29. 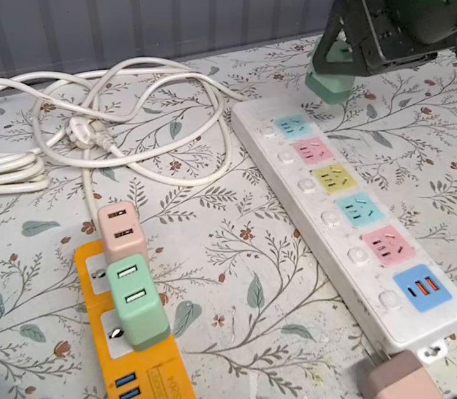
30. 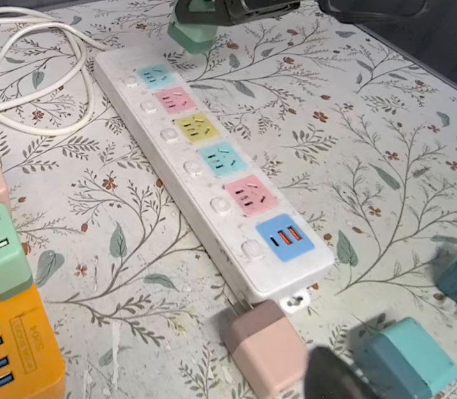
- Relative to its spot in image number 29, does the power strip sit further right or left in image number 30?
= left
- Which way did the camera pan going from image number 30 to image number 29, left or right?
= left
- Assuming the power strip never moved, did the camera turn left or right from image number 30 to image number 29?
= left
